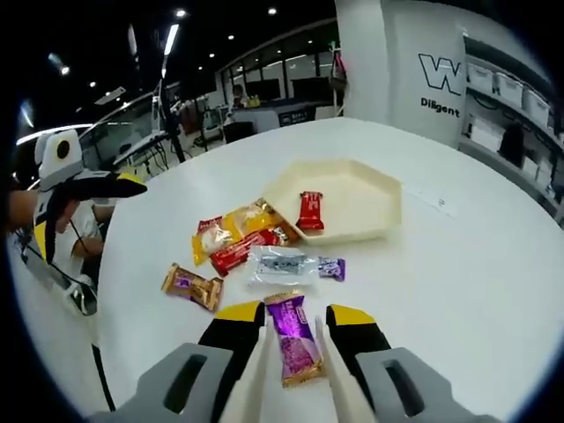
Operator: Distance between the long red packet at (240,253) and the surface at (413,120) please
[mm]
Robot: 2611 mm
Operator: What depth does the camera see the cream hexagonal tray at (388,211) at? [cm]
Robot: 25.1 cm
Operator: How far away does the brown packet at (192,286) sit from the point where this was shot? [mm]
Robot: 170 mm
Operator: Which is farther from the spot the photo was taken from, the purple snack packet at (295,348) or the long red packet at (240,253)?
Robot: the long red packet
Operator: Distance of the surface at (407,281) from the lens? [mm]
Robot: 171 mm
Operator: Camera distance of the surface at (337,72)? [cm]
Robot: 183.1 cm
